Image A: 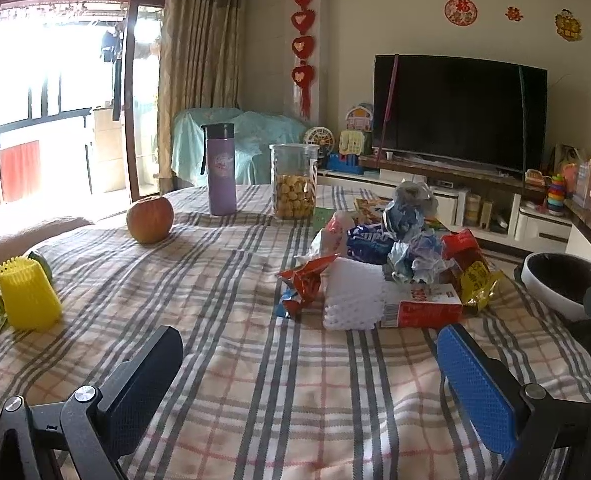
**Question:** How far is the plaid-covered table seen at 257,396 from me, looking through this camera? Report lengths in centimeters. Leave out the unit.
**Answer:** 24

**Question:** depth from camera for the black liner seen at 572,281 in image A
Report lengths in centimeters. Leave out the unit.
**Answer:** 37

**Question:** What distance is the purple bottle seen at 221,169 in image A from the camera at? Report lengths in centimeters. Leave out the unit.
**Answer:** 60

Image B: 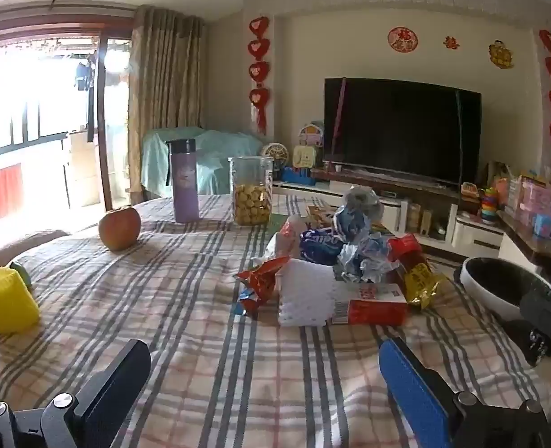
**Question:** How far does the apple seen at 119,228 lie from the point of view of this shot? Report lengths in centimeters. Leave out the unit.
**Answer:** 45

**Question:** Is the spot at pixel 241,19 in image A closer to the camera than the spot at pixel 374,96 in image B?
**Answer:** No.

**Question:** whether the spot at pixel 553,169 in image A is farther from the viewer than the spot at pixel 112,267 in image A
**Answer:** Yes.

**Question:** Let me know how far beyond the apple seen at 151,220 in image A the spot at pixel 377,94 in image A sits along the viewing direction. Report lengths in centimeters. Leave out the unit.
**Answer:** 142

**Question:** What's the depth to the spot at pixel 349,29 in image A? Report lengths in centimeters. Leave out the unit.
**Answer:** 201

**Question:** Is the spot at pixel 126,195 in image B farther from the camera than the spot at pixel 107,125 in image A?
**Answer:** No.

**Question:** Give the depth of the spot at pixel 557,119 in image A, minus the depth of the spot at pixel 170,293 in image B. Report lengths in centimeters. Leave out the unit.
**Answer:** 99

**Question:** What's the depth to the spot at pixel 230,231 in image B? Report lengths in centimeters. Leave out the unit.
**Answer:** 57

